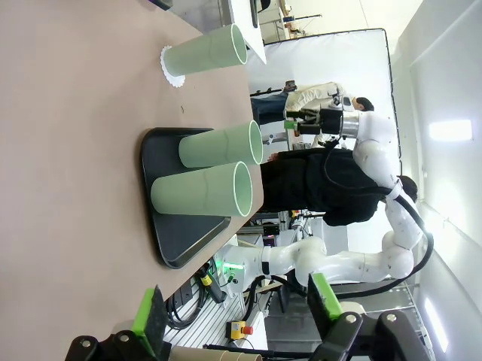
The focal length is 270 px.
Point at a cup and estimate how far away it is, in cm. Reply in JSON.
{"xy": [238, 143], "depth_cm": 48.0}
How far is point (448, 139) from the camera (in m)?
2.984
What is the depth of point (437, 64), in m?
2.919
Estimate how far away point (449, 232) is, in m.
3.010
